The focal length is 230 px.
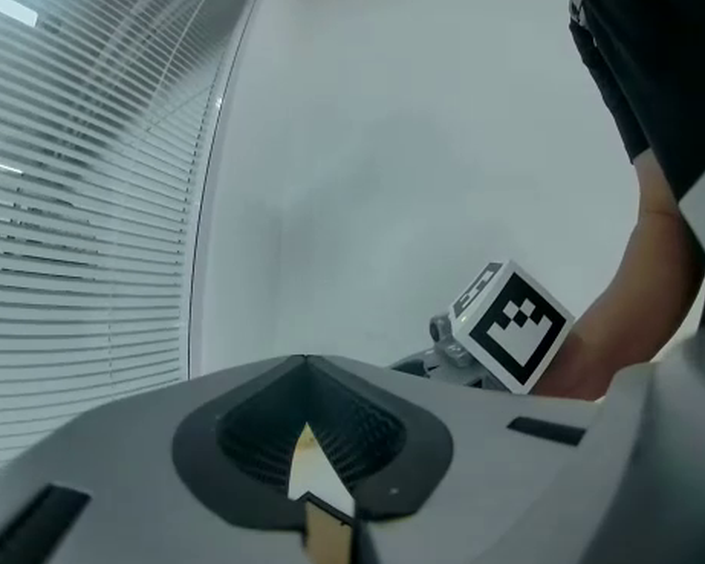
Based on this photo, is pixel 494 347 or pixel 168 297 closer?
pixel 494 347

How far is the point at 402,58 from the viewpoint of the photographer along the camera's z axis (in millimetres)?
503

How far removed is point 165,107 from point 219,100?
0.164 metres

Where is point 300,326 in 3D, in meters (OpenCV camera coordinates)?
(-0.146, 0.130, 0.653)

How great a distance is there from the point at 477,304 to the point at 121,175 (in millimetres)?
528

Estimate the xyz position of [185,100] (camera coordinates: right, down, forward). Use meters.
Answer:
(-0.367, -0.404, 0.332)

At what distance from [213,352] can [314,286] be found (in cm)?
30.8

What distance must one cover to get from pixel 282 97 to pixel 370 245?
2.003ft

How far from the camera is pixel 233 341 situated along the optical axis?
0.533 meters

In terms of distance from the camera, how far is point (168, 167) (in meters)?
0.340

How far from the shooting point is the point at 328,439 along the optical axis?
95 millimetres

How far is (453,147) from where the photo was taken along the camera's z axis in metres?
0.493

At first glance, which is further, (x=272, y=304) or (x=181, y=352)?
(x=272, y=304)

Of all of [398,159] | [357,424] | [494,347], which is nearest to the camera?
[357,424]

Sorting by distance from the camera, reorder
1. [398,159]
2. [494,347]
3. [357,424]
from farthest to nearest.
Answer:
[398,159] > [494,347] > [357,424]

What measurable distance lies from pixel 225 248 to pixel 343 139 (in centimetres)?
44.7

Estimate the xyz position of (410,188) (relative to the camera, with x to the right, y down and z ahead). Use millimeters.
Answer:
(148, -223, 535)

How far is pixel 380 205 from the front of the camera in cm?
56.4

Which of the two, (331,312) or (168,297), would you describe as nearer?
(168,297)

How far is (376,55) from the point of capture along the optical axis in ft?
1.733

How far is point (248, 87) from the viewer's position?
1.623 feet

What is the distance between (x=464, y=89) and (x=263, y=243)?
701mm

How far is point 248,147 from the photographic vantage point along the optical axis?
1.745ft
